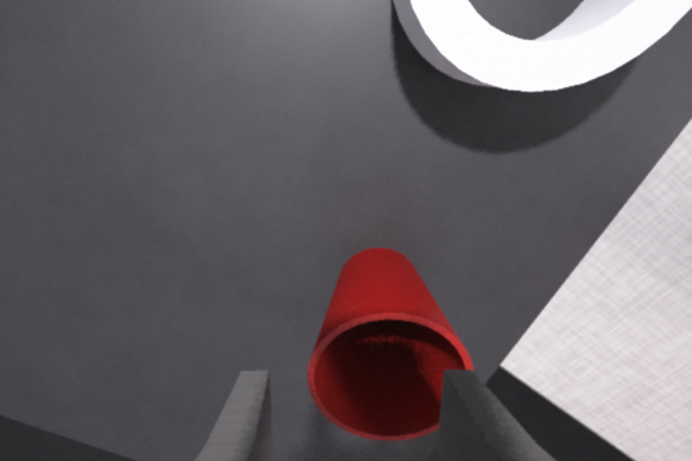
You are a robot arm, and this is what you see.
### How far are the gripper fingertips from the cup?
Approx. 12.8 centimetres.

### The surface at (280, 321): still ahead of the fingertips after they advance 10 centimetres in the direction they face? Reply YES or NO.
YES.

### The surface at (280, 321) right of the gripper? Reply YES or NO.
NO.

